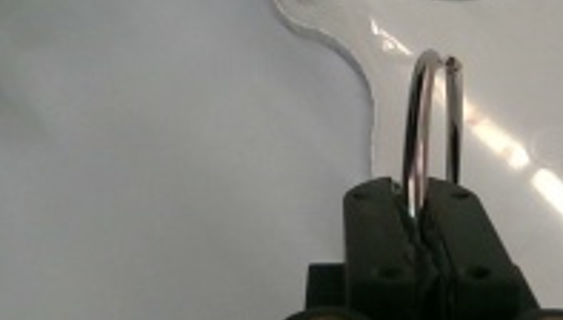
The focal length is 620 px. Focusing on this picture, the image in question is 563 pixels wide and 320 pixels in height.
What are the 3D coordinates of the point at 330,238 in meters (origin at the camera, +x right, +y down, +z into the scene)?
(0.025, 0.040, 0.315)

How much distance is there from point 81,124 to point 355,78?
161 millimetres

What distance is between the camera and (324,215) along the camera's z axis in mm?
318

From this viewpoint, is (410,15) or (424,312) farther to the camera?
(410,15)

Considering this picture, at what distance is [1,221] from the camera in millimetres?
377

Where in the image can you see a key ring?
(430, 121)

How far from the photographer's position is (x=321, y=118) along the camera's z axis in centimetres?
32.9

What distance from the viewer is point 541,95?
0.285 meters

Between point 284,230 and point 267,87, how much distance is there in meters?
0.078

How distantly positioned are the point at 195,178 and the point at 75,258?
8.2 centimetres

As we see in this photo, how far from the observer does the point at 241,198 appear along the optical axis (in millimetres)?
334

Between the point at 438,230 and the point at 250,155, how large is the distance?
249 mm

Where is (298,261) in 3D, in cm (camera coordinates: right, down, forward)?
(0.9, 5.2, 31.7)

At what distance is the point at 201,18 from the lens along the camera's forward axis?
1.192 ft

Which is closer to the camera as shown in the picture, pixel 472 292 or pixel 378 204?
pixel 472 292

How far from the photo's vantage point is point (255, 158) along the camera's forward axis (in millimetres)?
336

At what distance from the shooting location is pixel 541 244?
0.887ft

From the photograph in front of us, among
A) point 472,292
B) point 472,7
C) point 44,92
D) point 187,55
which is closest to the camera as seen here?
point 472,292
